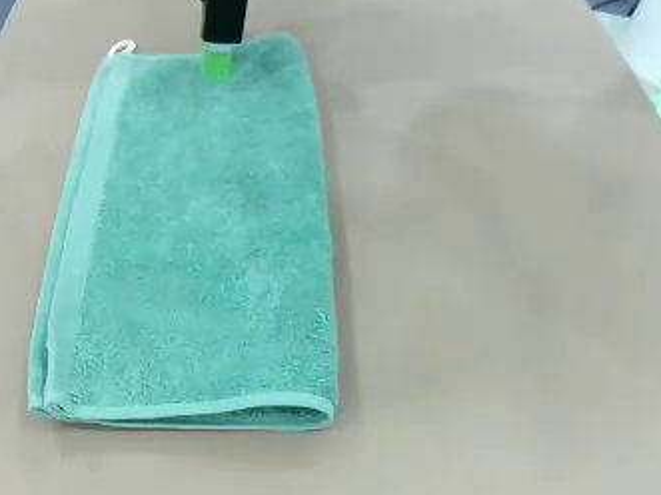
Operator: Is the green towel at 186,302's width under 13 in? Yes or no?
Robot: Yes
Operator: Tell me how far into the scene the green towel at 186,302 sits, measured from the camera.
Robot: Roughly 0.417 m.
